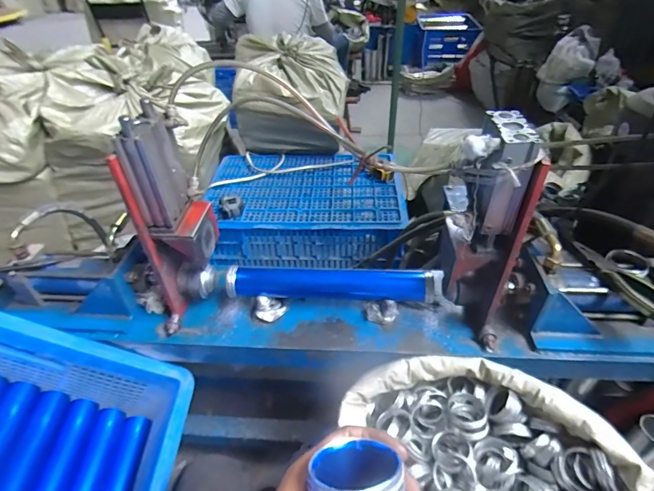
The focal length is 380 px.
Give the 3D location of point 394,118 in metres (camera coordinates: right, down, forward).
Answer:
(0.339, -0.641, 1.927)

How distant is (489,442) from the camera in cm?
57.2

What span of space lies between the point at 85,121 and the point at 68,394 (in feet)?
2.049

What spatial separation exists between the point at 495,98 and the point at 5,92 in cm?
245.2

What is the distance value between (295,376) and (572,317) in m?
0.700

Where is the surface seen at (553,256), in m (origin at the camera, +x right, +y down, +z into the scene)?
(0.354, 0.016, 0.596)

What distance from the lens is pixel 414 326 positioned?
0.663 m

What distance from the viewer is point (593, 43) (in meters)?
1.693

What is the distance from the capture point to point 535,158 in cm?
44.5

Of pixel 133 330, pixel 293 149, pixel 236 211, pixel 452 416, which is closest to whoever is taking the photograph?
pixel 452 416

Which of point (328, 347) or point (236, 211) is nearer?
point (328, 347)

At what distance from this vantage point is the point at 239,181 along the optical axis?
1272 millimetres

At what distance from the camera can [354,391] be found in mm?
570

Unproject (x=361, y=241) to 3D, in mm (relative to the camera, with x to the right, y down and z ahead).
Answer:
(99, -13, 1111)

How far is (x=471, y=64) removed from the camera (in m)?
2.520

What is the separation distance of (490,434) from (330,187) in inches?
33.04

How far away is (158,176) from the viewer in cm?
51.9

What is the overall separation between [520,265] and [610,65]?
1.547 m

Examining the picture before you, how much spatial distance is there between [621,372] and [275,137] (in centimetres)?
118.2

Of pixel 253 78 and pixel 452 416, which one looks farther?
pixel 253 78

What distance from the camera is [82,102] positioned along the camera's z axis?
1.003 m

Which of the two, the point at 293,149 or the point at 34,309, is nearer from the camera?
the point at 34,309

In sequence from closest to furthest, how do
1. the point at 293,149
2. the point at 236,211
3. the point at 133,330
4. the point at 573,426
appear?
the point at 573,426
the point at 133,330
the point at 236,211
the point at 293,149
